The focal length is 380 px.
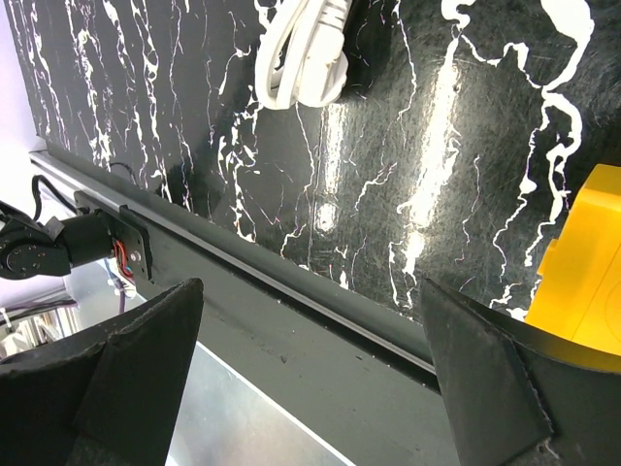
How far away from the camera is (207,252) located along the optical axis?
0.40 meters

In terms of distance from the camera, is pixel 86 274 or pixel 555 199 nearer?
pixel 555 199

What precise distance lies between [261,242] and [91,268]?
0.44 m

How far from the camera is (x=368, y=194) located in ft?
0.78

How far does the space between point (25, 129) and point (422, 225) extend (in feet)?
2.40

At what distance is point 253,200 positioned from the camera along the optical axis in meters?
0.31

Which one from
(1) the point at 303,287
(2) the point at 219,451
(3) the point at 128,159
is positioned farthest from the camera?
(2) the point at 219,451

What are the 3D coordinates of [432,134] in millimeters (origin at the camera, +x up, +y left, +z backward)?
(54, -62, -201)

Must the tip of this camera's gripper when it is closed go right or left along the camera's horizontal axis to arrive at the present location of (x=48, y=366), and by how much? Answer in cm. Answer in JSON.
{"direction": "left", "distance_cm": 4.6}

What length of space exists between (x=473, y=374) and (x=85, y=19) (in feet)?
1.63

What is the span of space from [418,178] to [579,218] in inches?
3.99

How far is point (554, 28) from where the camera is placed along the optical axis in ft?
0.51

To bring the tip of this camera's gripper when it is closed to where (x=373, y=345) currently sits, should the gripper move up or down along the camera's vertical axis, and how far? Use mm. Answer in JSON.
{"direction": "down", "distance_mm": 61}

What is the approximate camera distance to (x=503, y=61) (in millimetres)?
170

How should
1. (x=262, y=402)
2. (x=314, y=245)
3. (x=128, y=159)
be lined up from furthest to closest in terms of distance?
(x=128, y=159) > (x=262, y=402) > (x=314, y=245)

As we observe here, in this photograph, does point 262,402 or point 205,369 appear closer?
point 262,402

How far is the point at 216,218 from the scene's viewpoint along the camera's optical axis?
0.35m

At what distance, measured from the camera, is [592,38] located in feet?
0.49

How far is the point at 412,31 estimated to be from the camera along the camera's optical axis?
0.19 m

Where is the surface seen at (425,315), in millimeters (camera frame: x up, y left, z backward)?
(-29, -41, -142)

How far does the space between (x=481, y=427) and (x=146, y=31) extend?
1.273ft

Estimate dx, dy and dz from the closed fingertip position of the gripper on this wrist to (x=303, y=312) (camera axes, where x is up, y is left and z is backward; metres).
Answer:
(-0.043, 0.008, -0.167)

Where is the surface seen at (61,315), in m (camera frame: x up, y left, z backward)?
(-0.182, 0.589, -0.876)

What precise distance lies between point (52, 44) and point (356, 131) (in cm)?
46.9

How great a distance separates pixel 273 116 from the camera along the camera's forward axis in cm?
27.0

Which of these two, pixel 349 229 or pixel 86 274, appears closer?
pixel 349 229

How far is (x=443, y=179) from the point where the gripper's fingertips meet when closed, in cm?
10.3
